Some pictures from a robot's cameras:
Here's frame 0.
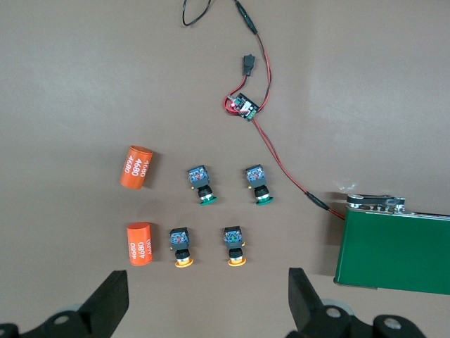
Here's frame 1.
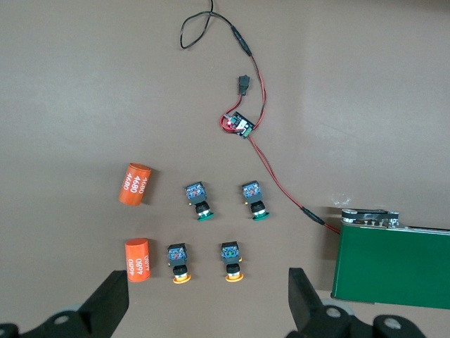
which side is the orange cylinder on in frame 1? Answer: left
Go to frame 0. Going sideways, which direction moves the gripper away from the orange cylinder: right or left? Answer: right
